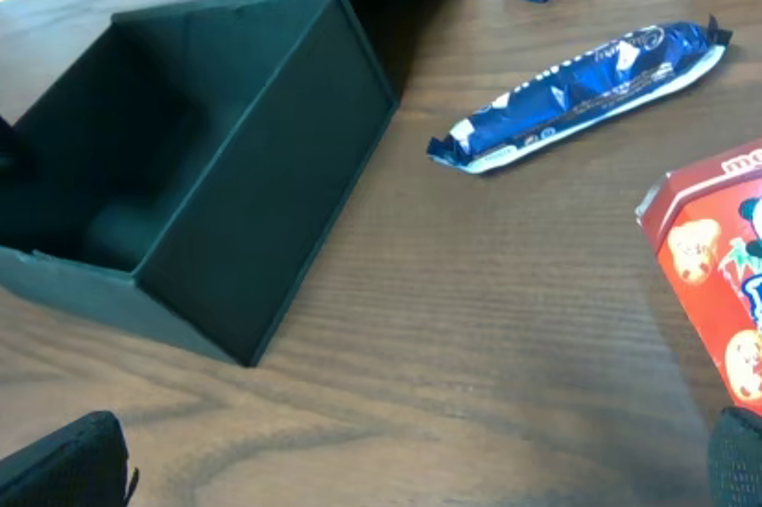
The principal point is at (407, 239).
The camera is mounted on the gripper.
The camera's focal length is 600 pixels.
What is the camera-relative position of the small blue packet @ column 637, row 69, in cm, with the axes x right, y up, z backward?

10.6, 7.8, -27.6

